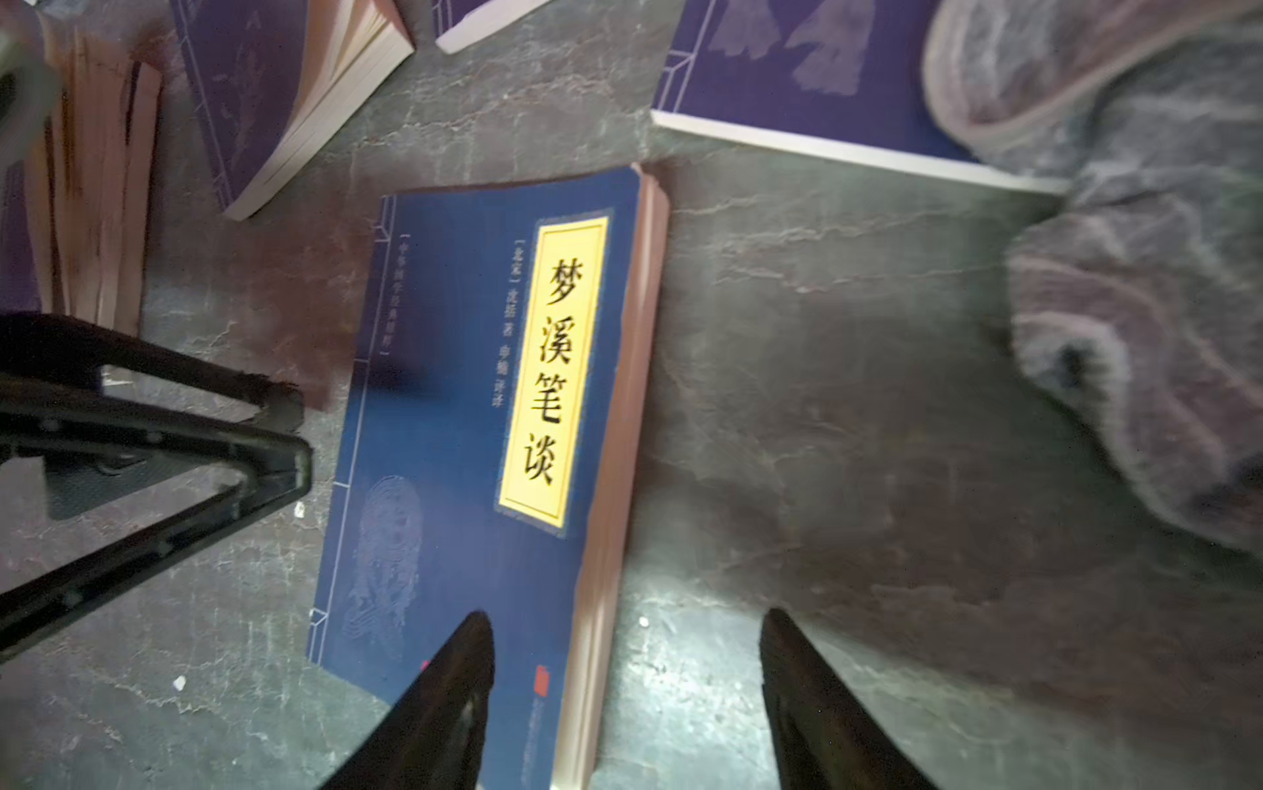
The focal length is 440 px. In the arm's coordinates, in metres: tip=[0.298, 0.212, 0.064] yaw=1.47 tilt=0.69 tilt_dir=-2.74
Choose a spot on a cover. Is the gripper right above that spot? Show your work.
Cover: at (502, 267)
Spot straight below the gripper: (686, 577)
Offset right in the picture ~ -0.066 m
Offset up in the picture ~ 0.102 m
Picture right, in the arm's axes = (cos(yaw), sin(yaw)) = (cos(1.47), sin(1.47)) = (0.101, 0.995)
Picture up, in the arm's axes = (-sin(yaw), cos(yaw)) = (-0.995, 0.101)
Move = offset right * picture right + offset up * picture up = -0.066 * (0.101, 0.995) + 0.102 * (-0.995, 0.101) = (-0.108, -0.055) m
Target = tip + move = (0.298, 0.212) + (-0.108, -0.055) = (0.190, 0.157) m
Length of the move = sqrt((-0.108)**2 + (-0.055)**2) = 0.121 m
Lined up (within 0.02 m)? 0.121 >= 0.02, so no
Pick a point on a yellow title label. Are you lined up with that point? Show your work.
Yellow title label: at (563, 300)
Spot straight below the gripper: (686, 577)
Offset right in the picture ~ -0.037 m
Offset up in the picture ~ 0.085 m
Picture right, in the arm's axes = (cos(yaw), sin(yaw)) = (cos(1.47), sin(1.47)) = (0.101, 0.995)
Picture up, in the arm's axes = (-sin(yaw), cos(yaw)) = (-0.995, 0.101)
Move = offset right * picture right + offset up * picture up = -0.037 * (0.101, 0.995) + 0.085 * (-0.995, 0.101) = (-0.088, -0.028) m
Target = tip + move = (0.298, 0.212) + (-0.088, -0.028) = (0.210, 0.184) m
Length of the move = sqrt((-0.088)**2 + (-0.028)**2) = 0.092 m
Lined up (within 0.02 m)? 0.092 >= 0.02, so no
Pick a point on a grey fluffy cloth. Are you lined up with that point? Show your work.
Grey fluffy cloth: at (1112, 94)
Spot straight below the gripper: (686, 577)
Offset right in the picture ~ 0.099 m
Offset up in the picture ~ 0.106 m
Picture right, in the arm's axes = (cos(yaw), sin(yaw)) = (cos(1.47), sin(1.47)) = (0.101, 0.995)
Picture up, in the arm's axes = (-sin(yaw), cos(yaw)) = (-0.995, 0.101)
Move = offset right * picture right + offset up * picture up = 0.099 * (0.101, 0.995) + 0.106 * (-0.995, 0.101) = (-0.095, 0.109) m
Target = tip + move = (0.298, 0.212) + (-0.095, 0.109) = (0.203, 0.321) m
Length of the move = sqrt((-0.095)**2 + 0.109**2) = 0.145 m
Lined up (within 0.02 m)? 0.145 >= 0.02, so no
